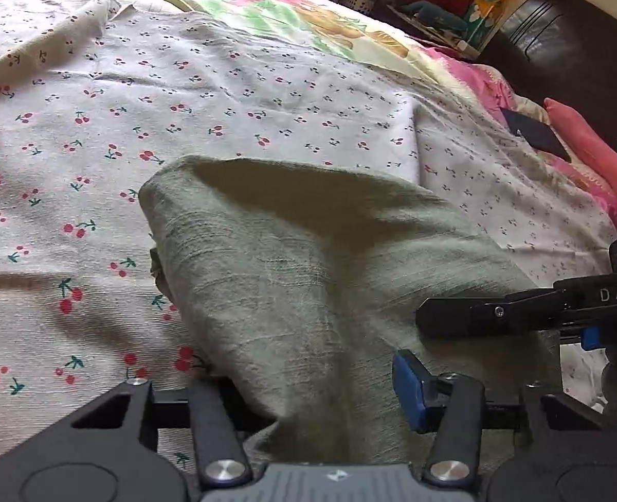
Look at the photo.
- The point at [519, 247] is how far from the camera in millimetres?
- 389 mm, roughly.
- What depth does the camera see the point at [232, 445] at in millimetres?
- It's about 66 mm away.
- If I'm looking through this camera, how far away is the point at [41, 271] in millimetres?
- Looks like 150 mm.
- Is the point at [471, 396] or is the point at [220, 74] the farther one from the camera?
- I think the point at [220, 74].
